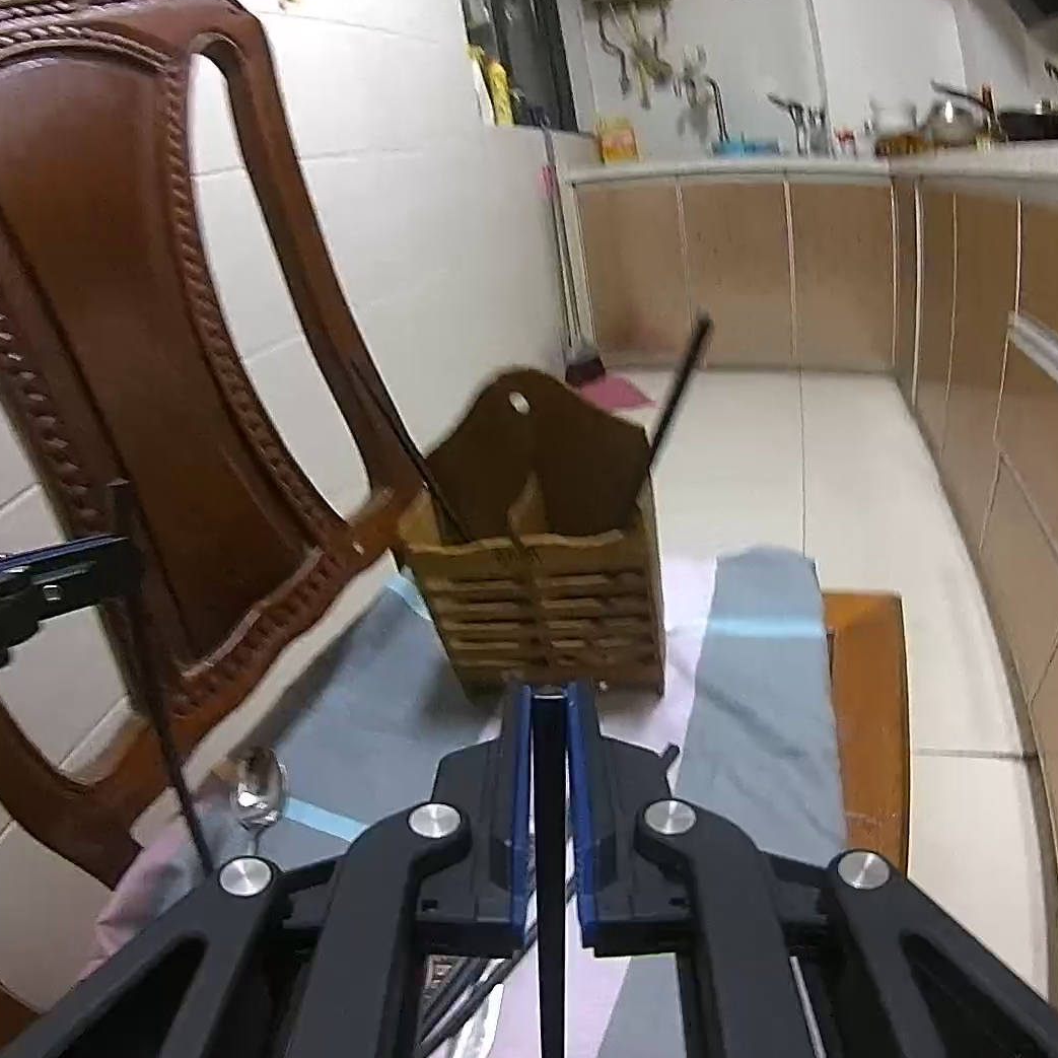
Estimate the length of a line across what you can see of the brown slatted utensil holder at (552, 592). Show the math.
True size ≈ 14.5 cm
Opposite edges: (399, 543), (655, 525)
Apparent size = √((655 − 399)² + (543 − 525)²) = 257 px
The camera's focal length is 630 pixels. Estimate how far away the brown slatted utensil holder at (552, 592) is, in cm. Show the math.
Depth = focal length × true size / apparent size = 630 × 14.5 / 257 = 35.5 cm
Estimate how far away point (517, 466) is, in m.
0.38
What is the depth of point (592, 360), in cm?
204.8
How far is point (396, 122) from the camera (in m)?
1.07
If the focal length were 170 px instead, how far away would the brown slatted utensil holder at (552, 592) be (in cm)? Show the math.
Depth = focal length × true size / apparent size = 170 × 14.5 / 257 = 9.6 cm
